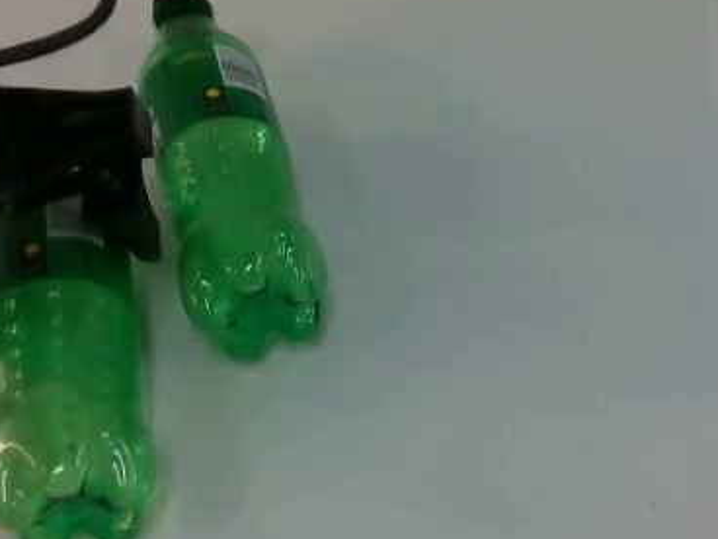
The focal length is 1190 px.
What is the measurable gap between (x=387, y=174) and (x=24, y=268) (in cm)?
19.1

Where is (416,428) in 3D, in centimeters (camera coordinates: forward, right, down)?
(48.4, 2.3, 6.5)

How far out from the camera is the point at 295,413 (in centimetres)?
49.6

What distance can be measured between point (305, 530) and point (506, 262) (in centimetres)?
16.6

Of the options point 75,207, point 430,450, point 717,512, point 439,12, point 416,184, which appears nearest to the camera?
point 717,512

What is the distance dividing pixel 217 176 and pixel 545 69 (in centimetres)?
22.0

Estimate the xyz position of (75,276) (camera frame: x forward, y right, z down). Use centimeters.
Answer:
(48.2, -11.2, 0.3)

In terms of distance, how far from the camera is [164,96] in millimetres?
551

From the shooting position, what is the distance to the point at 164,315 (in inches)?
21.37

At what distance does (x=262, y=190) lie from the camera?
0.512 m

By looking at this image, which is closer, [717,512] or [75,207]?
[717,512]

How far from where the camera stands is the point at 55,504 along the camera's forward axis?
0.430 metres

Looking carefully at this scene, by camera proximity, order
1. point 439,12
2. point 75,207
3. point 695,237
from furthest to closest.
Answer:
1. point 439,12
2. point 695,237
3. point 75,207

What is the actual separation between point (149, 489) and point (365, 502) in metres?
0.083

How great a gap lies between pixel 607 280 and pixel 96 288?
0.731 ft

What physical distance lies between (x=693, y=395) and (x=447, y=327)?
0.110m

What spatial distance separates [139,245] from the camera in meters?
0.516

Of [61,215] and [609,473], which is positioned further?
[61,215]

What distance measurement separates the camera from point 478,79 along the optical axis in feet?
2.118

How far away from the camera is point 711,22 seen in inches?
26.15

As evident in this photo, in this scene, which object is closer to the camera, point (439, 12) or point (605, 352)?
point (605, 352)

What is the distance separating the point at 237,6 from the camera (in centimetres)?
71.1

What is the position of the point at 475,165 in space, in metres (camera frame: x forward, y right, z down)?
(0.598, 0.058, -0.052)
